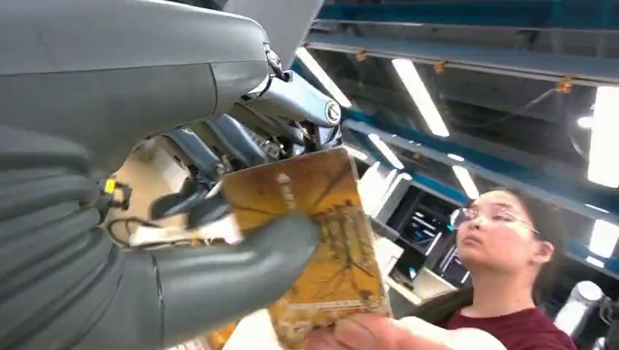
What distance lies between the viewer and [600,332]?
4.468ft

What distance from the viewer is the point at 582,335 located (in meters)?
1.389

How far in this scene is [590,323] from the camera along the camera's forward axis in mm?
1374

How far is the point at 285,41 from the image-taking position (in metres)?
0.424
